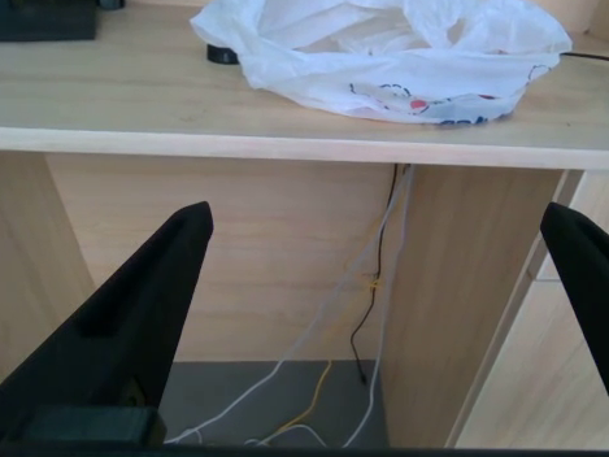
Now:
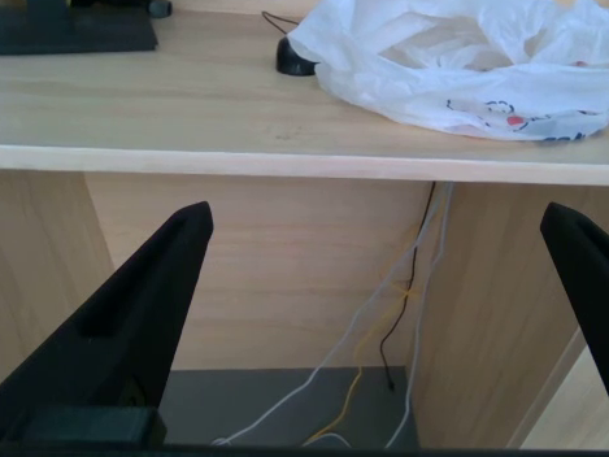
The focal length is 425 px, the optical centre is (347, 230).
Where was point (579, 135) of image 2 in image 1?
[481, 119]
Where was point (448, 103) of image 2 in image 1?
[351, 87]
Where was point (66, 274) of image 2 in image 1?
[29, 262]
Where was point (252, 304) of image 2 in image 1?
[222, 296]
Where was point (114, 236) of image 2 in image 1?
[83, 230]
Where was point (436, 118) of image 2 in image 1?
[338, 102]
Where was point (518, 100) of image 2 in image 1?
[414, 84]
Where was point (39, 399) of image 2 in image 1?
on the gripper
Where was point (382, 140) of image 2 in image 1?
[283, 123]
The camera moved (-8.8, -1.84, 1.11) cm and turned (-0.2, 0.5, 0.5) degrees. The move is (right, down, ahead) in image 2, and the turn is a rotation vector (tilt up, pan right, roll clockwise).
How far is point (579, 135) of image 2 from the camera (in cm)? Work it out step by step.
Same point in image 1: (481, 119)
Lens distortion: small
Without the rotation = (481, 119) rotated by (0.2, -0.5, -0.5) degrees = (476, 117)
Parallax in x = 476 - 579 = -103 px
Pixels from centre = 476 - 347 = 129 px
Depth = (focal length * move right - pixels from centre * move ahead) / parallax = (425 * (-8.8) - 129 * 1.11) / (-103) = (-3740 - 143.19) / (-103) = -3883.19 / (-103) = 37.7 cm
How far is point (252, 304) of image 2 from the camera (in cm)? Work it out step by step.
Same point in image 1: (222, 296)
Lens distortion: small
Without the rotation = (222, 296) rotated by (0.2, -0.5, -0.5) degrees = (219, 296)
Parallax in x = 219 - 252 = -33 px
Pixels from centre = 219 - 347 = -128 px
Depth = (focal length * move right - pixels from centre * move ahead) / parallax = (425 * (-8.8) - (-128) * 1.11) / (-33) = (-3740 - (-142.08)) / (-33) = -3597.92 / (-33) = 109.0 cm
